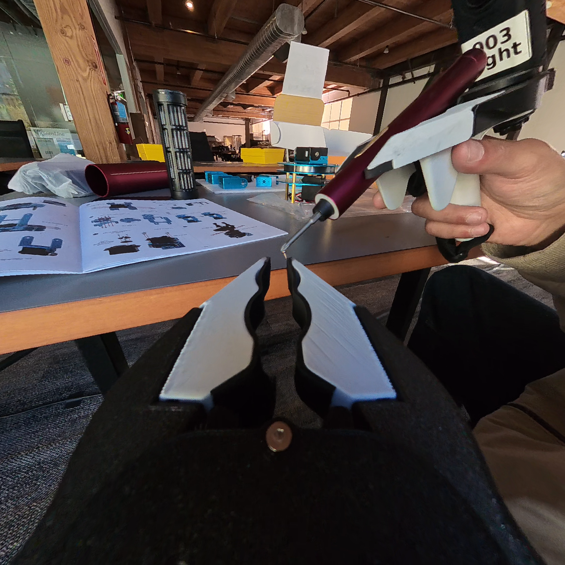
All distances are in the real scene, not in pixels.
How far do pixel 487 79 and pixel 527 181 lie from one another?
3.62 inches

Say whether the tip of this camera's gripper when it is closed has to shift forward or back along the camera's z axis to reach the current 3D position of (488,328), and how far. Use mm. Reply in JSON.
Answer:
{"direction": "forward", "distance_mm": 273}

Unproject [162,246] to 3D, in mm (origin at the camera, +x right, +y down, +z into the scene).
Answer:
(-123, -37, 243)

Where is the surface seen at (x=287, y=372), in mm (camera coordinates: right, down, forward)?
(24, 400, 1048)

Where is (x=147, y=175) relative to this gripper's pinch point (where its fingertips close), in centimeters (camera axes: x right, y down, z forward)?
(-30.8, -23.0, 38.9)

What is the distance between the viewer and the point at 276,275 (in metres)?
0.215

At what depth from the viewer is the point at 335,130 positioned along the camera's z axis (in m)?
1.080

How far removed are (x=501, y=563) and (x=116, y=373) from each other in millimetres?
717

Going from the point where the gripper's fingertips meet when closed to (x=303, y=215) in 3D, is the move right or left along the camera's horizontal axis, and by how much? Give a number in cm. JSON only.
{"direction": "right", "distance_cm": 3.3}

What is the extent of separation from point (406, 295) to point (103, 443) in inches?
40.67

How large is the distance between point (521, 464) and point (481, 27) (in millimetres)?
311

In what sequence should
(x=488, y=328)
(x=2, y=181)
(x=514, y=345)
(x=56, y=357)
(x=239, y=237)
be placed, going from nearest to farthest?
1. (x=239, y=237)
2. (x=514, y=345)
3. (x=488, y=328)
4. (x=56, y=357)
5. (x=2, y=181)

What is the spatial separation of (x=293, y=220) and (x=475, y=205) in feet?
0.728

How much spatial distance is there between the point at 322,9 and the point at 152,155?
5.950 meters

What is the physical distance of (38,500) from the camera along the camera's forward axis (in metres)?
0.647

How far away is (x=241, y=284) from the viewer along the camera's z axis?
0.108 m

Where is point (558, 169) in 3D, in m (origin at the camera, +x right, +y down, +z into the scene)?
(0.197, -0.080, 0.169)

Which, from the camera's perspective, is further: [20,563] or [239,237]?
[239,237]

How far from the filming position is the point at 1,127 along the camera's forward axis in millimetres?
1769

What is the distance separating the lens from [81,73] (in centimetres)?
189.0

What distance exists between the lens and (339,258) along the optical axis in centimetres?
24.1

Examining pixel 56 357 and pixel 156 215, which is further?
pixel 56 357

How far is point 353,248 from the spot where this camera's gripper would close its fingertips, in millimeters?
140

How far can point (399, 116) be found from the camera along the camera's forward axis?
154 mm

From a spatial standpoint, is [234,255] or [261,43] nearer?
[234,255]

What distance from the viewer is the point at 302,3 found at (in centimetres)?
408.4

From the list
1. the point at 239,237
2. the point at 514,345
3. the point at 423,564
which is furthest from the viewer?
the point at 514,345
